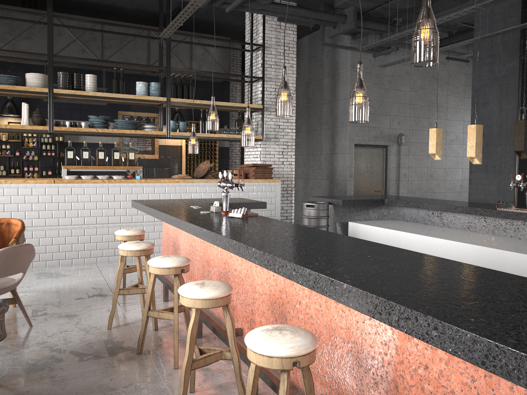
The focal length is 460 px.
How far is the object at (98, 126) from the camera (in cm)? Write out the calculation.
Edges: (88, 125), (109, 125)
True size ≈ 36.7 cm
Size in pixels = 109 − 88 = 21 px
Depth = focal length × true size ÷ size in pixels = 460 × 36.7 ÷ 21 = 803.9 cm
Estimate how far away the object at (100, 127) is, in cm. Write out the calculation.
Edges: (89, 127), (108, 127)
True size ≈ 32.8 cm
Size in pixels = 108 − 89 = 19 px
Depth = focal length × true size ÷ size in pixels = 460 × 32.8 ÷ 19 = 794.1 cm
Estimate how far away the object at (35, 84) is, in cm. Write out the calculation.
Edges: (25, 84), (48, 84)
True size ≈ 36.1 cm
Size in pixels = 48 − 25 = 23 px
Depth = focal length × true size ÷ size in pixels = 460 × 36.1 ÷ 23 = 722.0 cm
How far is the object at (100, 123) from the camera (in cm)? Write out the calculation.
Edges: (89, 123), (109, 123)
True size ≈ 34.5 cm
Size in pixels = 109 − 89 = 20 px
Depth = focal length × true size ÷ size in pixels = 460 × 34.5 ÷ 20 = 793.5 cm
